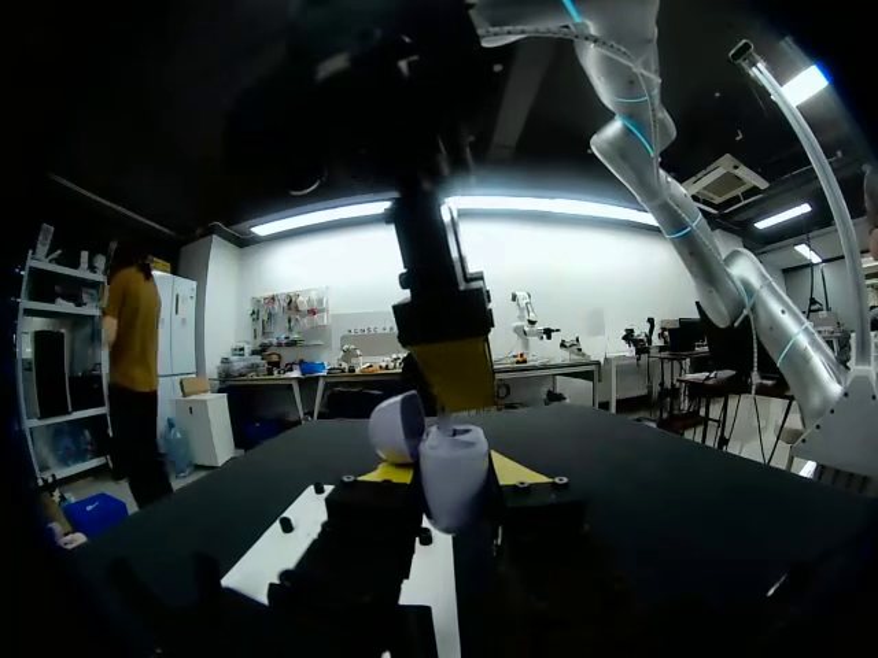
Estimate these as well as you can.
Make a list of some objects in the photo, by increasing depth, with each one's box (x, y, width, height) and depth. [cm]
- blue plastic bin: [239, 419, 44, 31], 211.0 cm
- black monitor: [667, 318, 38, 34], 242.5 cm
- tool pegboard: [250, 288, 81, 59], 299.2 cm

